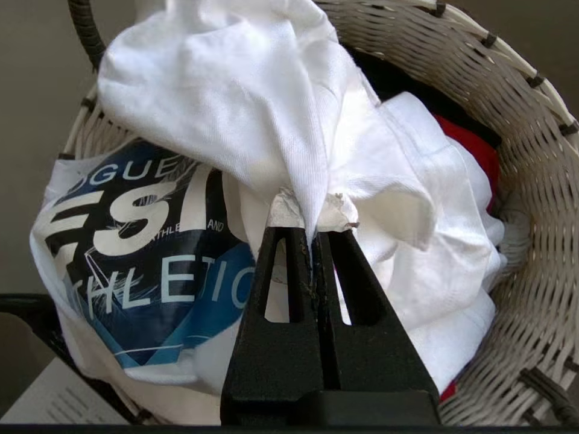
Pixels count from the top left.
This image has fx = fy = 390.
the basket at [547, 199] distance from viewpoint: 288 mm
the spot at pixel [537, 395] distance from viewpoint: 259 mm
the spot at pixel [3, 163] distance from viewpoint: 604 mm
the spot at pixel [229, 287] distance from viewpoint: 154 mm
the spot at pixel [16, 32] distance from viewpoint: 596 mm
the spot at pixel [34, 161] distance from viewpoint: 601 mm
